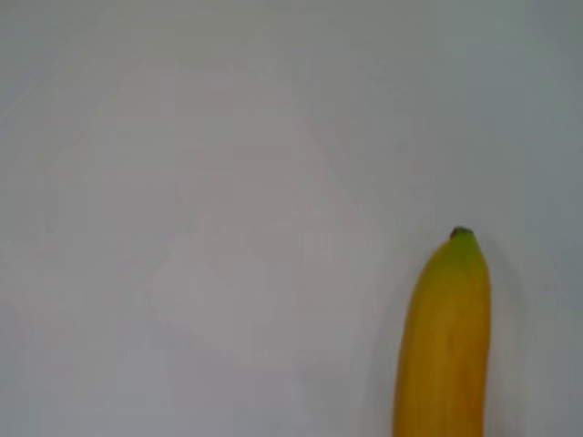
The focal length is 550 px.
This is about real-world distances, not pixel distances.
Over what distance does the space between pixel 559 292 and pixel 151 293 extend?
0.22 meters

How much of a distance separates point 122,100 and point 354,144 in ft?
0.59

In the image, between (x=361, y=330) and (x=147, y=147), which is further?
(x=147, y=147)

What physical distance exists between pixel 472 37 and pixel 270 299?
193 millimetres

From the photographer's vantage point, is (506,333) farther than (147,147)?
No

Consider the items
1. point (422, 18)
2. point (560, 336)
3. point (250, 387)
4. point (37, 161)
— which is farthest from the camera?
point (37, 161)

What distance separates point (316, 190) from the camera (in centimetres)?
32.5

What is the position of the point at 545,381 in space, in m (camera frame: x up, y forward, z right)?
(-0.072, 0.253, 0.117)

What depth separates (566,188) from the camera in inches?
11.13

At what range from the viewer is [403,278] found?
0.952 ft

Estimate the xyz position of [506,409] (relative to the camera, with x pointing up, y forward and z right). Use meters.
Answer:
(-0.085, 0.253, 0.100)

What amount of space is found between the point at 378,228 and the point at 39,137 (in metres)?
0.26

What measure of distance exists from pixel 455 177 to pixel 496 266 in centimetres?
5.4

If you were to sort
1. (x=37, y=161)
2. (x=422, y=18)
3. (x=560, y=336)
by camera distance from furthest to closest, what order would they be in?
(x=37, y=161), (x=422, y=18), (x=560, y=336)

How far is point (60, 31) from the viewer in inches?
17.47

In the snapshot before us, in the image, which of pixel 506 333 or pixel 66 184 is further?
pixel 66 184

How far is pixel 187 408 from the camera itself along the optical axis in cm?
29.7

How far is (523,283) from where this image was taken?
0.889ft

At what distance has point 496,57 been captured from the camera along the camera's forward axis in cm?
32.0

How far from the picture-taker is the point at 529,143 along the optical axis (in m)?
0.30

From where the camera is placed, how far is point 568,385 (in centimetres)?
24.9

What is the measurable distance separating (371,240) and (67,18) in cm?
31.4

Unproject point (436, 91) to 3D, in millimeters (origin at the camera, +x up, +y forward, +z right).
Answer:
(76, 325, 88)
